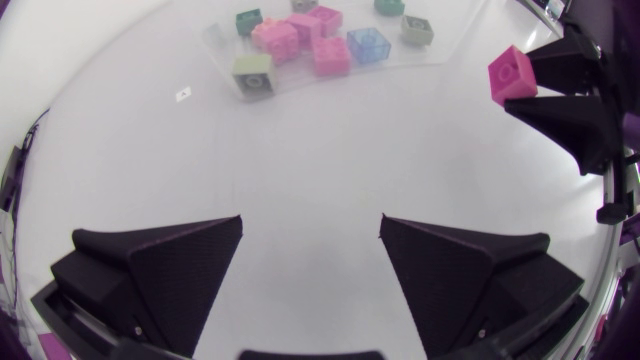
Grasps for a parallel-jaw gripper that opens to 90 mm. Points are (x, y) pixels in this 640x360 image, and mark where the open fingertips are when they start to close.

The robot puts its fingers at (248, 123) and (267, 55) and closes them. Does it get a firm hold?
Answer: No

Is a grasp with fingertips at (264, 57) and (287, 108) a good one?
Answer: No

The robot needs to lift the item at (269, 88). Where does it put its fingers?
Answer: [[228, 88], [291, 82]]

